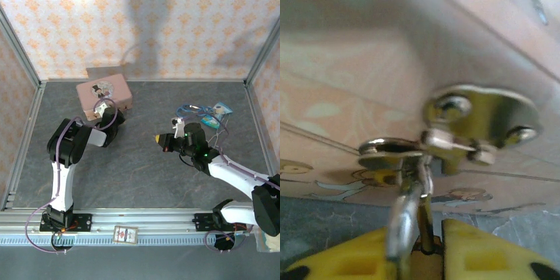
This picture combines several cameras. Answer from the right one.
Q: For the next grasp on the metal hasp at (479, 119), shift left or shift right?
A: right
